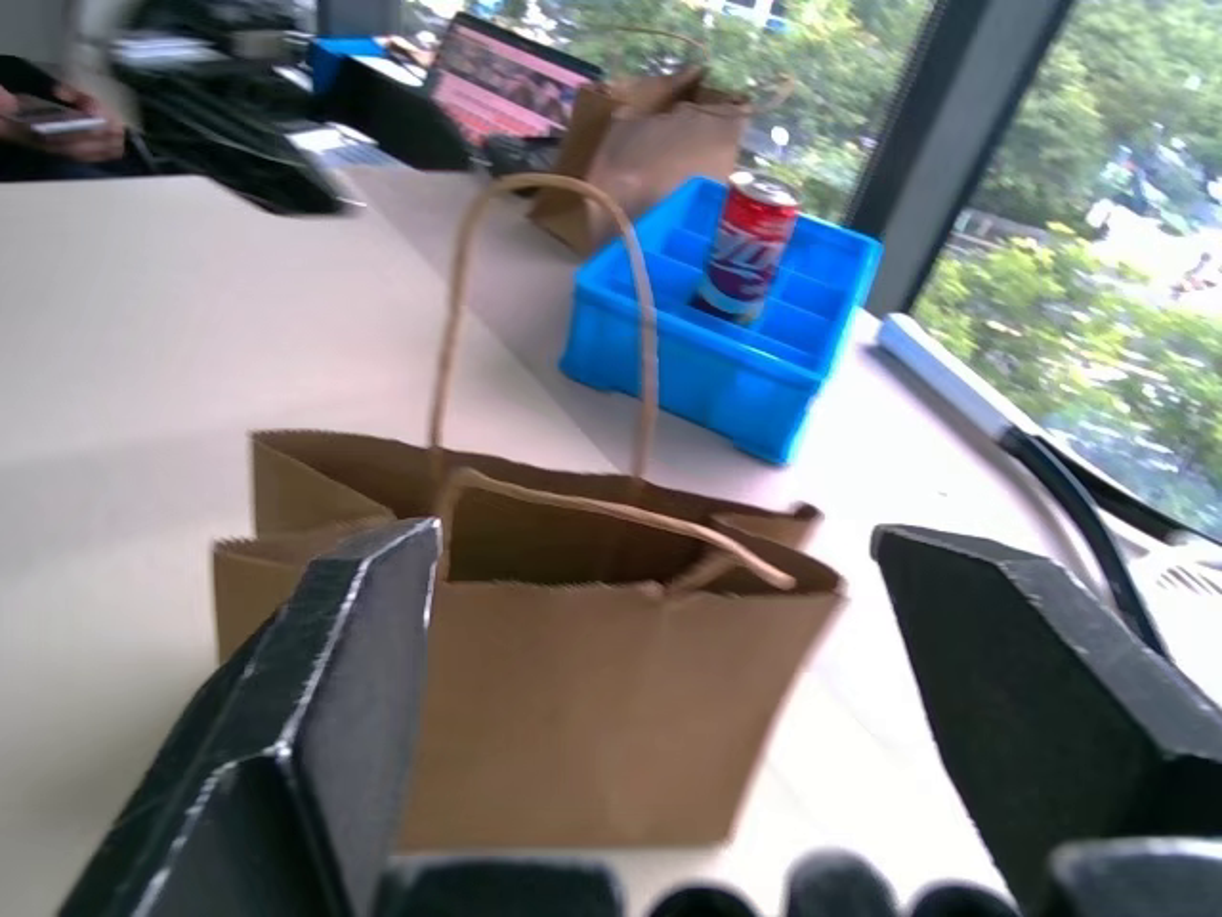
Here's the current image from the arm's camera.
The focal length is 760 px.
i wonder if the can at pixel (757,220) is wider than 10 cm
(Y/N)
N

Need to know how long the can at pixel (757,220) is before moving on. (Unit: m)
0.100 m

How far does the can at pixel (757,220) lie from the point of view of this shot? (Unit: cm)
52.0 cm

